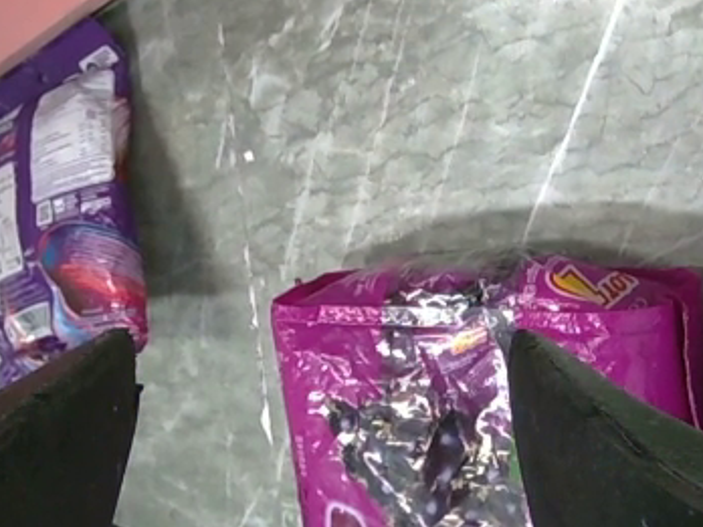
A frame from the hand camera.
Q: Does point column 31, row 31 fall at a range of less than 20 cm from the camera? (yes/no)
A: No.
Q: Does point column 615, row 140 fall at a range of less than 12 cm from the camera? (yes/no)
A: No.
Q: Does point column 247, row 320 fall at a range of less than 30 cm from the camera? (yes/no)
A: No.
